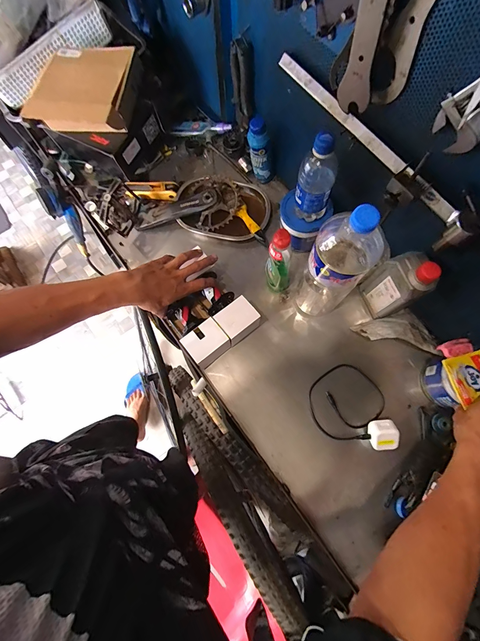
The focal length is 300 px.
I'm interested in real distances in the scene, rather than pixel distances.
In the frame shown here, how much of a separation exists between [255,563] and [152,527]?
382 millimetres

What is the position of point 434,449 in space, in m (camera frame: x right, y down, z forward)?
(0.345, 0.228, 0.523)

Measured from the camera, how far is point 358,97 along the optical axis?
40.1 cm

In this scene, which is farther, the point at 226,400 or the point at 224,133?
the point at 224,133

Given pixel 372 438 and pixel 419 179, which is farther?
pixel 372 438

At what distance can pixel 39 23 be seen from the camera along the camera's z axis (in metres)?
0.67

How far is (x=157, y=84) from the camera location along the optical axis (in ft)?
2.68

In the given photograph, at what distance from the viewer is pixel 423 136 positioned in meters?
0.39

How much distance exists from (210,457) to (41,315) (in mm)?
516

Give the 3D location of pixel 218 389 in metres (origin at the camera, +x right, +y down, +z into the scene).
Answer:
(-0.042, 0.135, 0.579)

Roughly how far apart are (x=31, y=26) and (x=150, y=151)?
368mm

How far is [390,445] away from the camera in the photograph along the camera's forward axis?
1.690ft

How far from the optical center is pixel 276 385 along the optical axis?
0.59 m

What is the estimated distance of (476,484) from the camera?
355 millimetres

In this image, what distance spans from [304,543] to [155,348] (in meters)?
0.96

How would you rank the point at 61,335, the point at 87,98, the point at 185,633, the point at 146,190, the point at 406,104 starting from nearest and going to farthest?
the point at 185,633 → the point at 406,104 → the point at 87,98 → the point at 146,190 → the point at 61,335

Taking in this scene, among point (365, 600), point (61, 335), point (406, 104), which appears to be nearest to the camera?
point (365, 600)

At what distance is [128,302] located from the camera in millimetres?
470

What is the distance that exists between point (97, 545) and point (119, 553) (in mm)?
27

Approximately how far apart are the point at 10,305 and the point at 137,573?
34.0 centimetres

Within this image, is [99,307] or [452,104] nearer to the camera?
[452,104]

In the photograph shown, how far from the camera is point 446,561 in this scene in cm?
30.2

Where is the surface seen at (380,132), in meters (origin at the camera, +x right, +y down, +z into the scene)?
(0.199, -0.267, 0.420)
